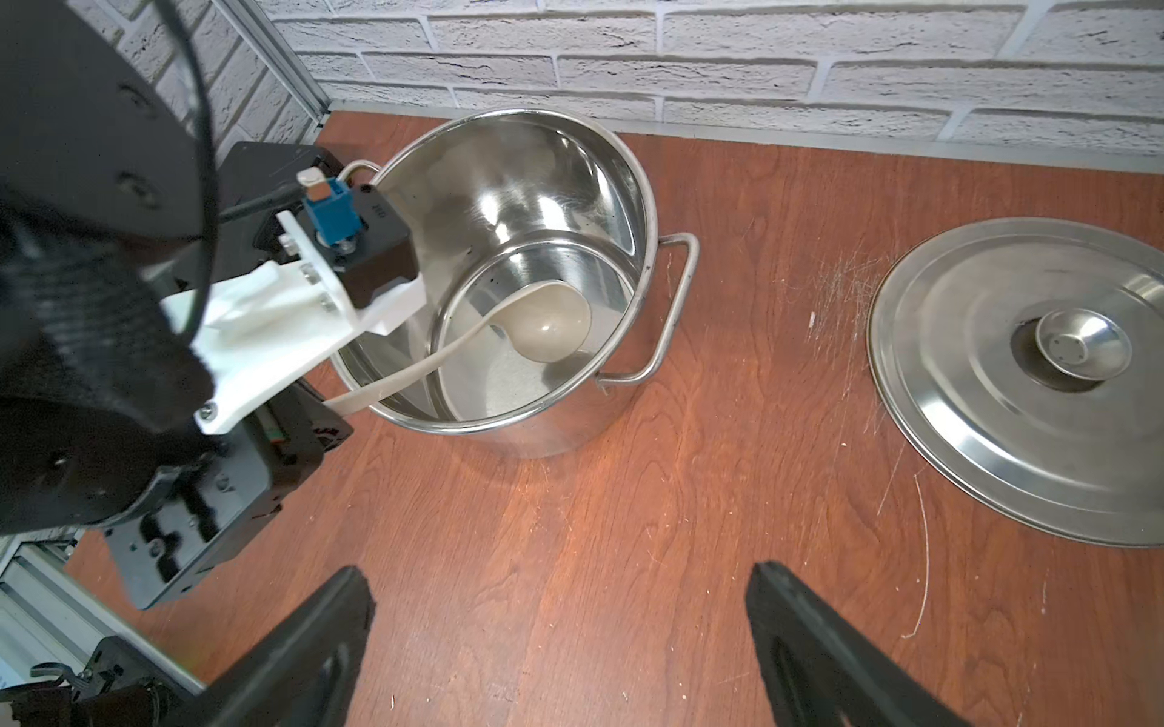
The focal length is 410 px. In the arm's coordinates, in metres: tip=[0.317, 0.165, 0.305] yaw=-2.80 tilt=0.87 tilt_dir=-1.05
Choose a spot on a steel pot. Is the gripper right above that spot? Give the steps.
Steel pot: pixel (519, 192)
Spot straight below the gripper: (631, 552)
Error right in the picture ≈ -0.094 m
Error up in the picture ≈ 0.315 m
Picture right, in the arm's axes = (cos(yaw), sin(yaw)) = (cos(-2.80), sin(-2.80)) = (-0.942, -0.335)
Picture up, in the arm's axes = (-sin(yaw), cos(yaw)) = (0.335, -0.942)
Move = error right × picture right + error up × picture up = -0.094 × (-0.942, -0.335) + 0.315 × (0.335, -0.942) = (0.194, -0.265) m
Goal = tip + move = (0.317, 0.165) + (0.194, -0.265) = (0.511, -0.100) m
Length of the move = √(0.194² + (-0.265)²) = 0.328 m
Lined up (within 0.02 m)? 0.328 ≥ 0.02, so no
